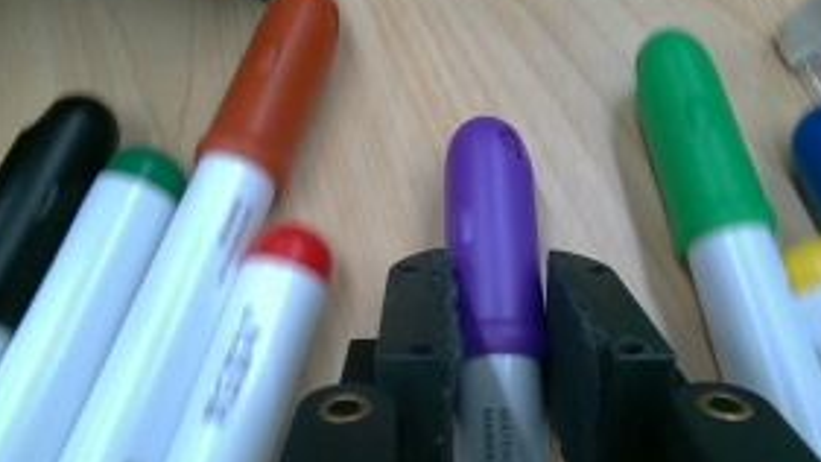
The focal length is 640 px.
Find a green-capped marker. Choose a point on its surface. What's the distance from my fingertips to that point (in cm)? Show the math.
Where the fingertips would meet: at (493, 309), depth ≈ 11.2 cm
Green-capped marker: at (696, 144), depth ≈ 11.3 cm
Forward = object depth - fingertip depth = 11.3 - 11.2 = 0.1 cm
Right of the fingertips ≈ 3.7 cm
Down from the fingertips ≈ -2.9 cm
Distance = √(forward² + right² + down²) = √(0.1² + 3.7² + (-2.9)²) = 4.7 cm
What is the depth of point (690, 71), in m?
0.12
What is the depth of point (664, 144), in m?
0.12
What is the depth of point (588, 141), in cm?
13.2
